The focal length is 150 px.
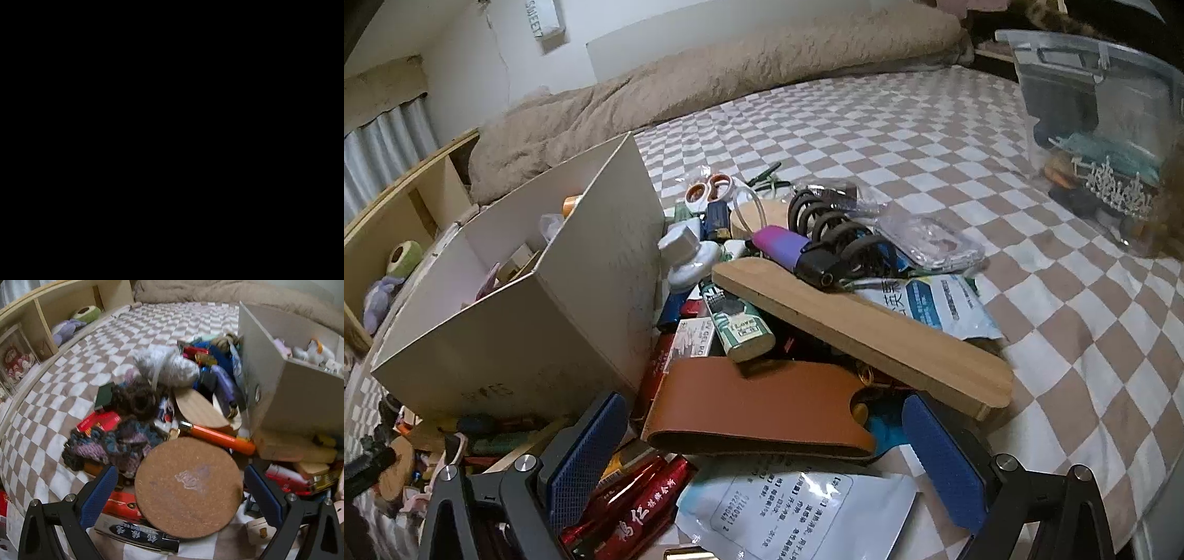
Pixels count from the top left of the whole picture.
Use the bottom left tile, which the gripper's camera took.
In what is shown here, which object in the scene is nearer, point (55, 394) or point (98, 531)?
point (98, 531)

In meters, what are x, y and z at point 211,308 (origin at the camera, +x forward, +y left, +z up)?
(0.573, -0.182, 0.546)

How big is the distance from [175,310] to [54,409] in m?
0.646

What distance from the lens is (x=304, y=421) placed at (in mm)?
113

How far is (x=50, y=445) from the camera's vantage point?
0.168 m

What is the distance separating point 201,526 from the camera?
9.4 cm

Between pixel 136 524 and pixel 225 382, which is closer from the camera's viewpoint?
pixel 136 524

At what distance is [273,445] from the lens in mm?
118

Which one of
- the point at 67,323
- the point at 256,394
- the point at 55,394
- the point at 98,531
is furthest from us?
the point at 67,323

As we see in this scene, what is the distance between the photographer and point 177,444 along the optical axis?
144 millimetres

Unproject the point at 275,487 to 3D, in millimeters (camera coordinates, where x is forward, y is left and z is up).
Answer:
(68, -62, -40)

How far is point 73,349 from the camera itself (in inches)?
15.78

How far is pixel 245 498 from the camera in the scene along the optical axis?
117 millimetres

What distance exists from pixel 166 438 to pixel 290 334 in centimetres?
36.1

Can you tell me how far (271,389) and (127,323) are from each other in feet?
2.002

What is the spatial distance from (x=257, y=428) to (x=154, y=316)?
1.992ft

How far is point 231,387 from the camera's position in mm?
186

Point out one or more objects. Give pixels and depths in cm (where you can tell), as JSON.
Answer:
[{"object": "white open box", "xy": [304, 390], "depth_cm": 8.8}, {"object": "wooden shelf headboard", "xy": [46, 309]}, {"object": "orange tube", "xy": [220, 437], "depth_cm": 14.1}, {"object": "beige duvet", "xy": [231, 287]}, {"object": "round cork coaster", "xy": [188, 486], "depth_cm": 11.7}]
